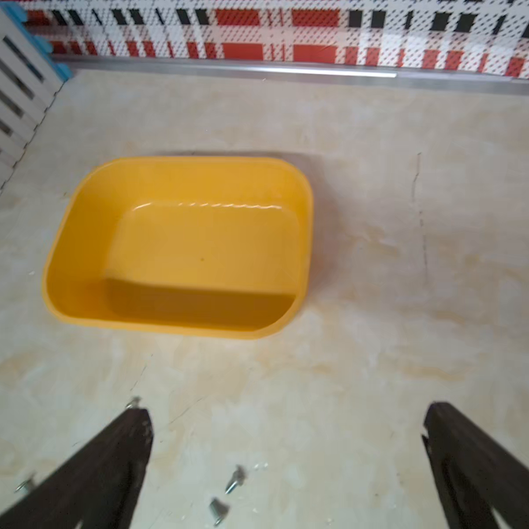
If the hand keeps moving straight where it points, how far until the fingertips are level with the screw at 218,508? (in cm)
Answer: I'd say 7.4 centimeters.
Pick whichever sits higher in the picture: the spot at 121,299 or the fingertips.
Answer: The spot at 121,299 is higher in the picture.
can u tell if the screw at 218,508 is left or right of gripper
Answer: Left, no doubt.
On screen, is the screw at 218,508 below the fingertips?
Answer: Yes.
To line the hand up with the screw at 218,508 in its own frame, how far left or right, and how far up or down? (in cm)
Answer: The gripper should go 5.6 centimeters left and 19.8 centimeters down.
